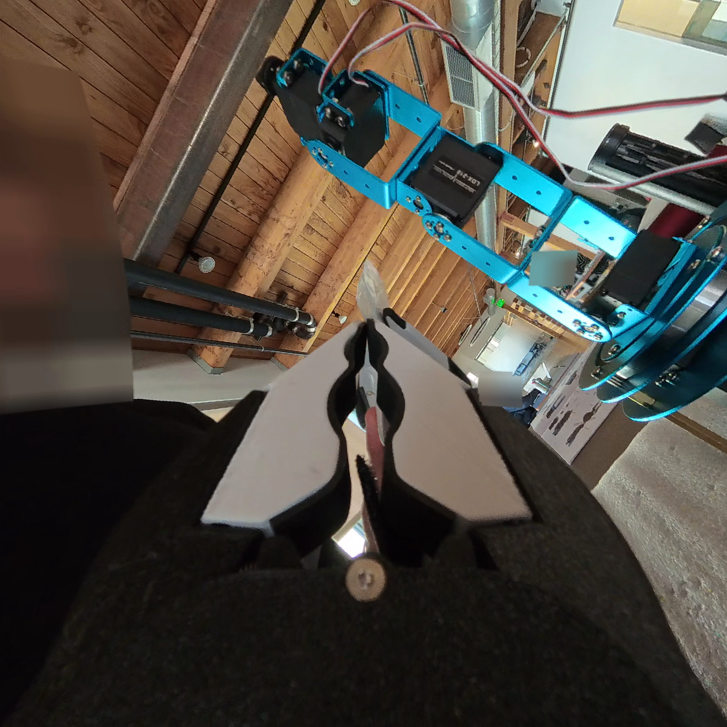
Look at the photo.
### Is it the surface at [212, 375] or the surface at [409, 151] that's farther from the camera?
the surface at [409, 151]

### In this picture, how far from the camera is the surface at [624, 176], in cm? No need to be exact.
44 cm

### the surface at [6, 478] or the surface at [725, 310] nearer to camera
the surface at [725, 310]

